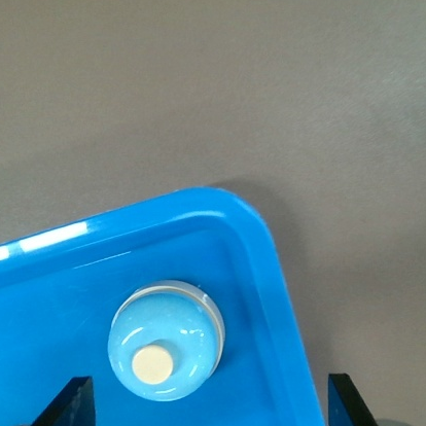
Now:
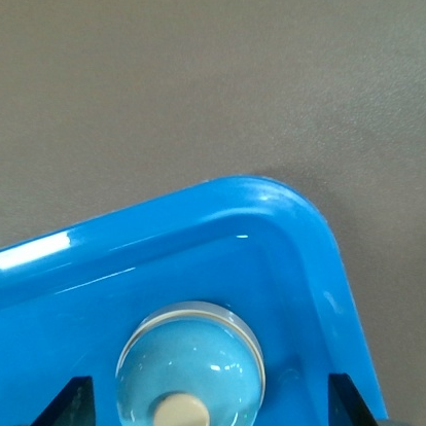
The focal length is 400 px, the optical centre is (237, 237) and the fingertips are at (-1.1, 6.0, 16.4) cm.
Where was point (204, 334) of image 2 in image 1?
[176, 306]
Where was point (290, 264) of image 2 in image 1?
[243, 256]
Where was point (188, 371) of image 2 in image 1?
[161, 331]
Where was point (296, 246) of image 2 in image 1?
[244, 242]
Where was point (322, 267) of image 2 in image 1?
[262, 259]
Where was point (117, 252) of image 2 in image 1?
[113, 240]
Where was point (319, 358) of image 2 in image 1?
[263, 330]
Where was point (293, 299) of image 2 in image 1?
[245, 283]
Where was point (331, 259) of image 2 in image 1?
[269, 254]
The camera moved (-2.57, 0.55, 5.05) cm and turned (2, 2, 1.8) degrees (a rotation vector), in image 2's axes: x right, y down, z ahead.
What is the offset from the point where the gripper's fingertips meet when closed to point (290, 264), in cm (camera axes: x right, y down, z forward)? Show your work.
Same point in image 1: (243, 256)
Lens distortion: small
With the camera's turn undone = (243, 256) rotated by (-2, -2, -1.8) degrees = (230, 270)
Shift in x = 230 - 290 = -60 px
Pixels from centre = 230 - 237 = -7 px
Depth = (focal length · move right - pixels from centre · move ahead) / shift = (400 · (-2.57) - (-7) · 5.05) / (-60) = (-1028 - (-35.35)) / (-60) = -992.65 / (-60) = 16.5 cm
Right of the camera = (x - centre x) · depth / focal length = (290 - 237) · 16.5 / 400 = 2.2 cm
Down from the camera = (y - centre y) · depth / focal length = (264 - 237) · 16.5 / 400 = 1.1 cm
From the fingertips = (right, down, depth) - fingertips = (2.2, 1.1, 16.5) - (-1.1, 6.0, 16.4) = (3.3, -4.9, 0.1) cm
Between the fingers? no
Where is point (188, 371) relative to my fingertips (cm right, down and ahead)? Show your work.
Same point in image 1: (161, 331)
Lens distortion: small
With the camera's turn undone = (161, 331) rotated by (-2, -2, -1.8) degrees = (149, 349)
Shift in x = 149 - 188 = -39 px
Pixels from centre = 149 - 237 = -88 px
Depth = (focal length · move right - pixels from centre · move ahead) / shift = (400 · (-2.57) - (-88) · 5.05) / (-39) = (-1028 - (-444.4)) / (-39) = -583.6 / (-39) = 15.0 cm
Right of the camera = (x - centre x) · depth / focal length = (188 - 237) · 15.0 / 400 = -1.8 cm
Down from the camera = (y - centre y) · depth / focal length = (371 - 237) · 15.0 / 400 = 5.0 cm
From the fingertips = (right, down, depth) - fingertips = (-1.8, 5.0, 15.0) - (-1.1, 6.0, 16.4) = (-0.7, -1.0, -1.4) cm
Between the fingers? maybe
